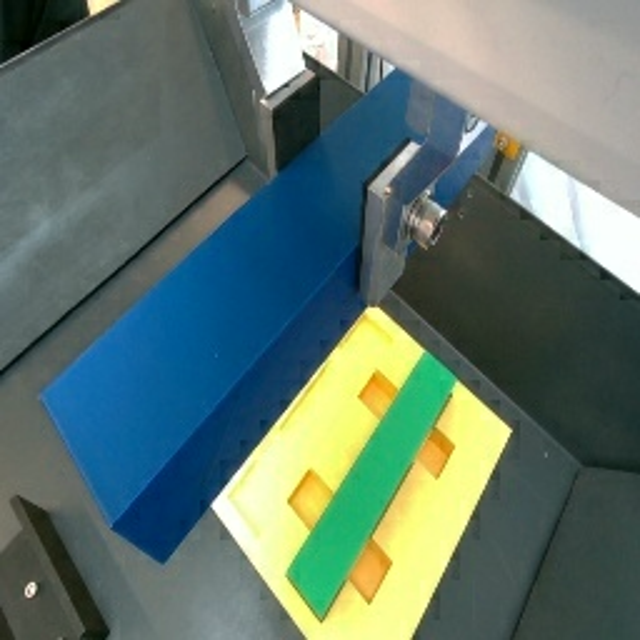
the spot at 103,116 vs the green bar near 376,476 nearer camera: The green bar near 376,476
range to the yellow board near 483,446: 368 mm
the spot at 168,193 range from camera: 540 mm
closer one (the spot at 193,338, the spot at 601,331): The spot at 193,338
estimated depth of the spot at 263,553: 329 mm
